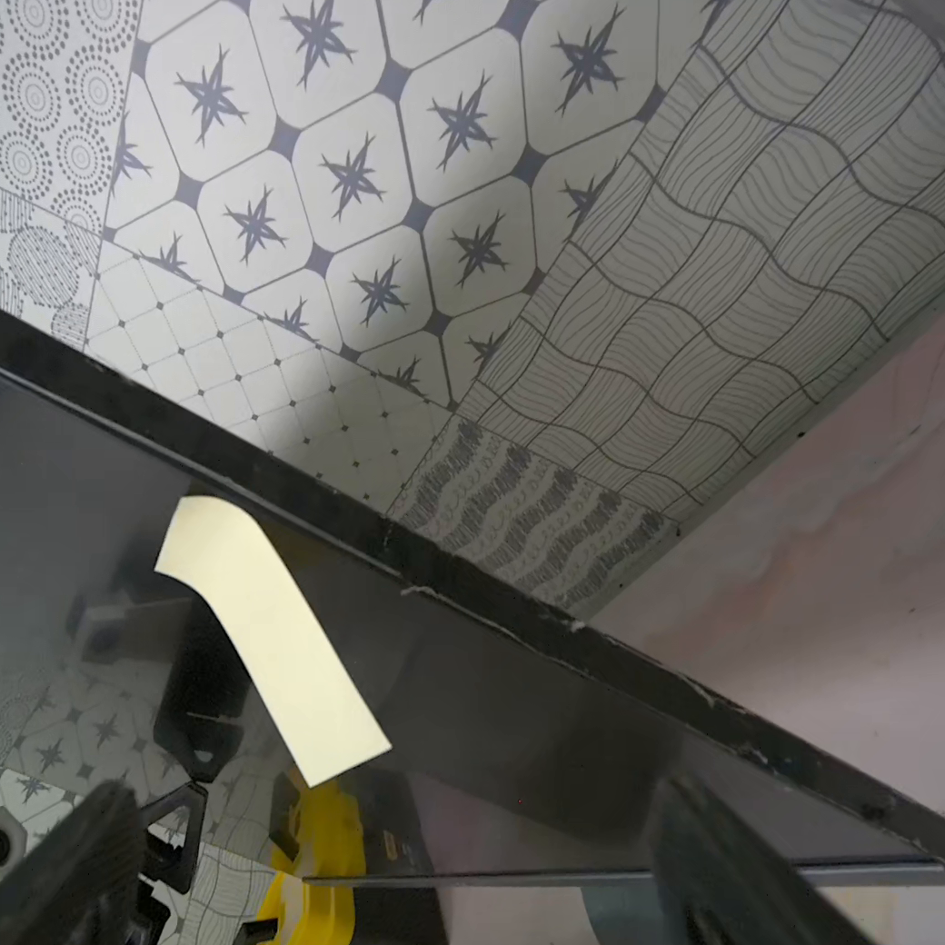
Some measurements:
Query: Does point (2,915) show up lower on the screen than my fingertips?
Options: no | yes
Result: yes
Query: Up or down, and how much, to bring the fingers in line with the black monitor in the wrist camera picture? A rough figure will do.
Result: up 2 centimeters
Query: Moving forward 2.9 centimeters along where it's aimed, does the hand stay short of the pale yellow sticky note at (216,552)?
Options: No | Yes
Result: Yes
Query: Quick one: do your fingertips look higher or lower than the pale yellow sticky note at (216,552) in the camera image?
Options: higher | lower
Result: lower
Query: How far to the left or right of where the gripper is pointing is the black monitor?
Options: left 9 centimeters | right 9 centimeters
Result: left 9 centimeters
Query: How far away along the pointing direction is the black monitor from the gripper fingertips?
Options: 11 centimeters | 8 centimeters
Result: 8 centimeters
